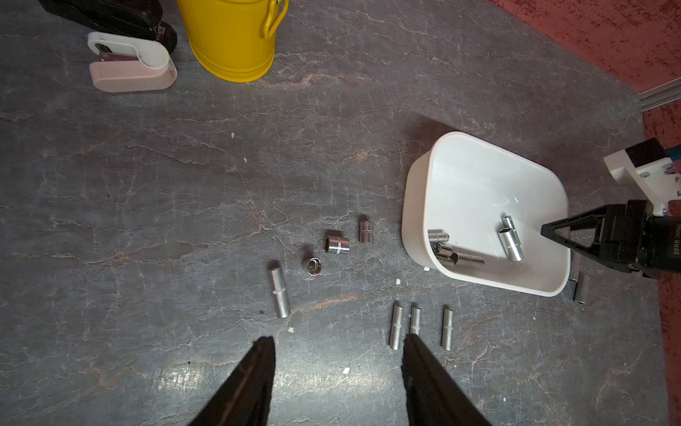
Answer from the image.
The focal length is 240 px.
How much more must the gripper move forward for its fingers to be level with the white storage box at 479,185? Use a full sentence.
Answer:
The forward offset of the white storage box at 479,185 from the gripper's fingertips along the approach axis is 11.3 in.
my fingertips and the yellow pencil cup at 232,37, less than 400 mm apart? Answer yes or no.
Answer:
yes
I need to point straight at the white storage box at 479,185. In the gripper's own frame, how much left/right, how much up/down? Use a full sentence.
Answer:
Aligning the claw with the white storage box at 479,185 in gripper coordinates takes 8.7 in to the right and 1.8 in down.
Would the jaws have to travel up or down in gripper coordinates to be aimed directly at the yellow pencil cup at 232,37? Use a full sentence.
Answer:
To aim directly at the yellow pencil cup at 232,37, the end effector must shift, in its own frame, up.
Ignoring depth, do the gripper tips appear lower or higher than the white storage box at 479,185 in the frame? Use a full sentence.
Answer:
In the frame, the gripper tips appear lower than the white storage box at 479,185.
